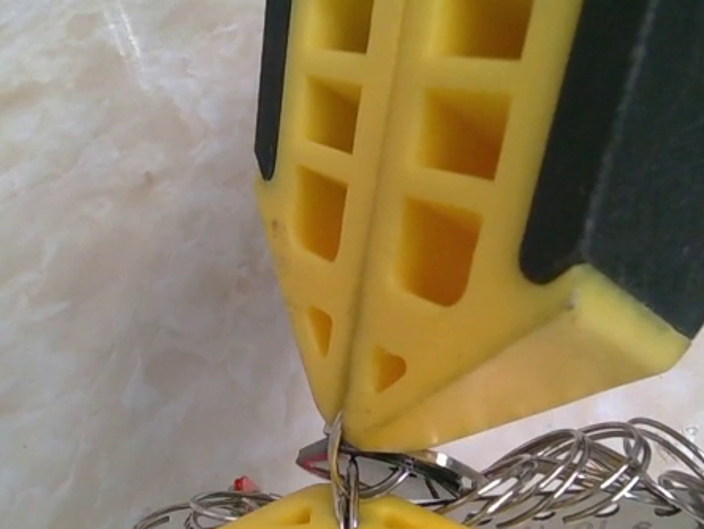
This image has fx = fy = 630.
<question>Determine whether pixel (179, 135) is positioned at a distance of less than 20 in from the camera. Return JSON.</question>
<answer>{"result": true}</answer>
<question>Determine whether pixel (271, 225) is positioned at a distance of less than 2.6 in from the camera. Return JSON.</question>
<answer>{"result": false}</answer>
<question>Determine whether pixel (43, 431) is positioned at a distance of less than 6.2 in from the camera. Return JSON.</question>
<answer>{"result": false}</answer>
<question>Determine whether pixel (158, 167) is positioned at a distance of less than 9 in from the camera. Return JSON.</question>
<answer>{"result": false}</answer>
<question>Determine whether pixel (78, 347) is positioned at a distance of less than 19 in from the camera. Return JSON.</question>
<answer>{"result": true}</answer>
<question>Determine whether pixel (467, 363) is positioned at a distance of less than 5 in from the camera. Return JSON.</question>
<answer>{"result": true}</answer>
